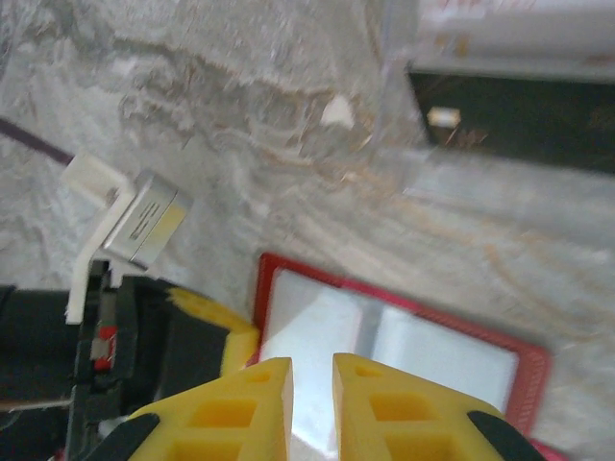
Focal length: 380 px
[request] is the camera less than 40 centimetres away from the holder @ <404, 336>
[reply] Yes.
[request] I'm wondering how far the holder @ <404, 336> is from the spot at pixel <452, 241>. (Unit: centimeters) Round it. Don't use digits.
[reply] Five centimetres.
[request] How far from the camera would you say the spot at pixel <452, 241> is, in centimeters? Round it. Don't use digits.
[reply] Eighteen centimetres.
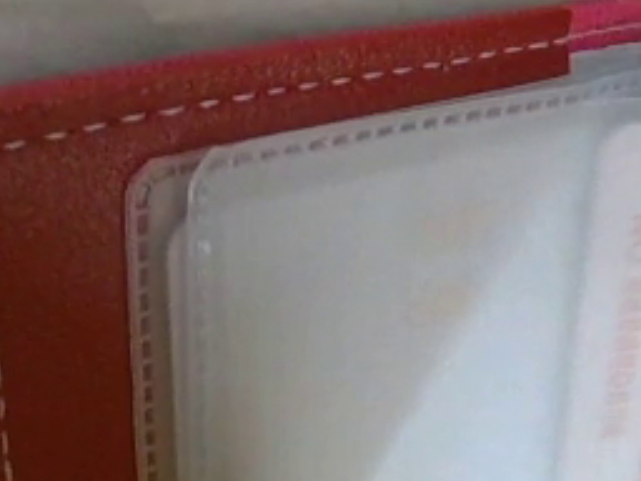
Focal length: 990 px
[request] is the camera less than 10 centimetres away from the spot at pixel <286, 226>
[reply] Yes.
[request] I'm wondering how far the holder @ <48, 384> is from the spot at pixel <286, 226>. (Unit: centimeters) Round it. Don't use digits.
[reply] Two centimetres.
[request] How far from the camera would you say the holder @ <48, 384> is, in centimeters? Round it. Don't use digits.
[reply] Eight centimetres.
